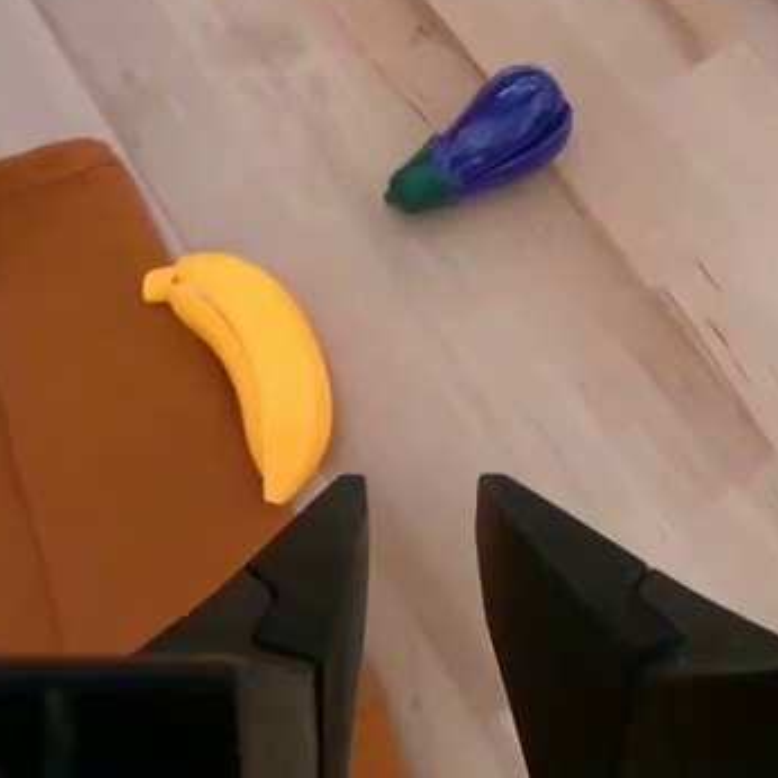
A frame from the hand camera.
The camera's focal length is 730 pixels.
1. quick one: x, y, z of the banana from the camera in meters? axes x right, y down, z forward.
(-0.050, -0.030, 0.255)
2. Describe the eggplant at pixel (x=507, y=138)'s position with the gripper's fingertips as the reference point: three values x, y, z in meters, camera axes x right, y down, z forward.
(0.041, -0.105, 0.152)
